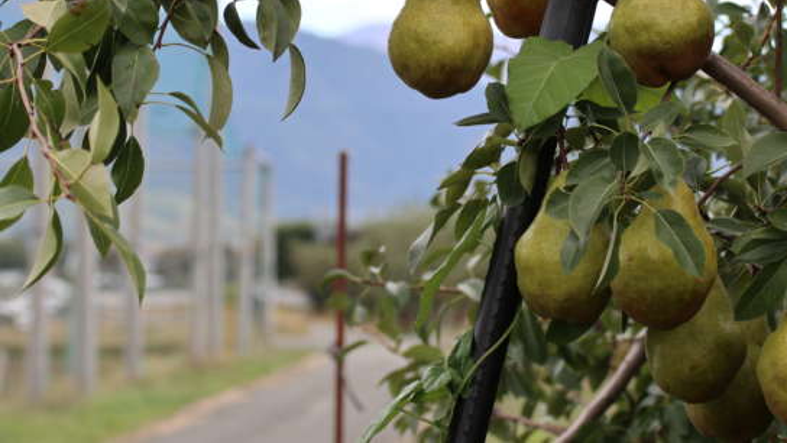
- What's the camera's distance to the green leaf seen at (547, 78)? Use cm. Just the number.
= 107.2
